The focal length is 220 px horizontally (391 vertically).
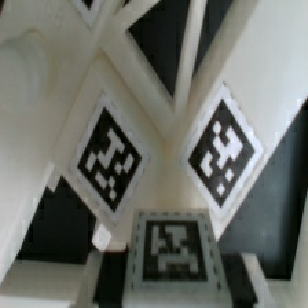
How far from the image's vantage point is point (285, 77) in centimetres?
8.9

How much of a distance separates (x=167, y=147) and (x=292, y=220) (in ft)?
0.564

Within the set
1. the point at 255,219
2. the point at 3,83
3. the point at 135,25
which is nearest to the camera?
the point at 3,83

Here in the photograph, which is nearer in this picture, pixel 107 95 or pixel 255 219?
pixel 107 95

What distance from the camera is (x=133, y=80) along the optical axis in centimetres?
10.0

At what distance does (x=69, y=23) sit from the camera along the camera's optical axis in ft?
0.286

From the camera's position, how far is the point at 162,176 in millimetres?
100

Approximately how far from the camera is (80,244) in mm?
220

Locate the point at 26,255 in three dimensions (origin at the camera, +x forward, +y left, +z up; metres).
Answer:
(0.223, 0.132, -0.060)

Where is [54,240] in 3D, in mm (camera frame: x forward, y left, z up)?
(219, 102, -50)

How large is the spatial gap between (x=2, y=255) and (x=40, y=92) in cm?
5.7

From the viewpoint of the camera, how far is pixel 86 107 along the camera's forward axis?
3.67 inches

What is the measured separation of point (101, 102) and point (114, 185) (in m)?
0.022

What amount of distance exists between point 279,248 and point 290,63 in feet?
0.543

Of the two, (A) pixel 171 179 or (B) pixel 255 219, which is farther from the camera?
(B) pixel 255 219

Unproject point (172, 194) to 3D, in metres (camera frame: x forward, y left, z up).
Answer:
(0.101, -0.008, -0.011)

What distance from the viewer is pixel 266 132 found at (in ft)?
0.307

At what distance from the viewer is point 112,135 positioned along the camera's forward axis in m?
0.096

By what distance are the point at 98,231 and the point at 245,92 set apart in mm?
138

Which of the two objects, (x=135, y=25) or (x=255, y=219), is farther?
(x=255, y=219)

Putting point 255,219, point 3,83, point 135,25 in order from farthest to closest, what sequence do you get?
point 255,219, point 135,25, point 3,83

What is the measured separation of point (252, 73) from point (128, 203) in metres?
0.063

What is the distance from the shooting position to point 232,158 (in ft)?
0.316
